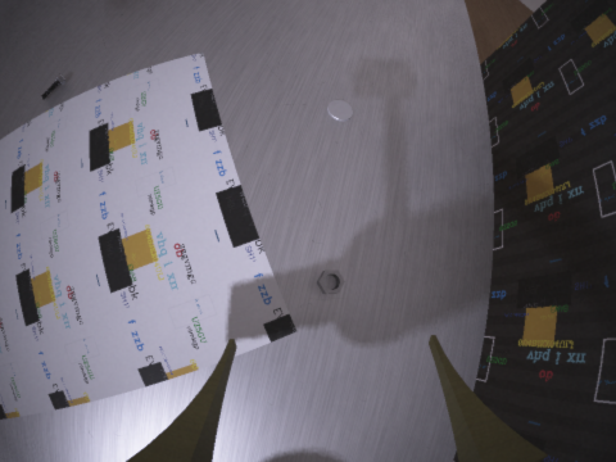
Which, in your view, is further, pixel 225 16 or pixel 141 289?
pixel 225 16

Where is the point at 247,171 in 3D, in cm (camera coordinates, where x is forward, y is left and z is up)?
(16.5, 3.7, 3.6)

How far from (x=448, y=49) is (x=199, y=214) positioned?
31.0 centimetres

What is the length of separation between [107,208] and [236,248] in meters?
0.086

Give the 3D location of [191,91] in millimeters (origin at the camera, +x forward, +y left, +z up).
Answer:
(170, 83, 96)

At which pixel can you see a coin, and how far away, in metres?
(340,111), 0.188 metres

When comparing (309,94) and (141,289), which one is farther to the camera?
(309,94)

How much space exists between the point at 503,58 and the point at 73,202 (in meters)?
0.769

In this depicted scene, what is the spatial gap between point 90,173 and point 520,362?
496 mm

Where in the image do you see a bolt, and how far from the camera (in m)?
(57, 84), 0.144 m

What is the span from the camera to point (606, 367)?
151 millimetres

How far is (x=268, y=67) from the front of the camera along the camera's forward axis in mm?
188

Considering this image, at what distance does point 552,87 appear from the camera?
30.9 centimetres

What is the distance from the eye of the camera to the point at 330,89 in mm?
194

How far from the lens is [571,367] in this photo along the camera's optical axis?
197mm

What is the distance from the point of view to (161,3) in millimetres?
187

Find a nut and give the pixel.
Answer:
(338, 279)

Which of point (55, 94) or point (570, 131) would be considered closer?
point (55, 94)

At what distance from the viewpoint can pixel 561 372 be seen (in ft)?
0.683

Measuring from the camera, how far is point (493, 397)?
0.975ft
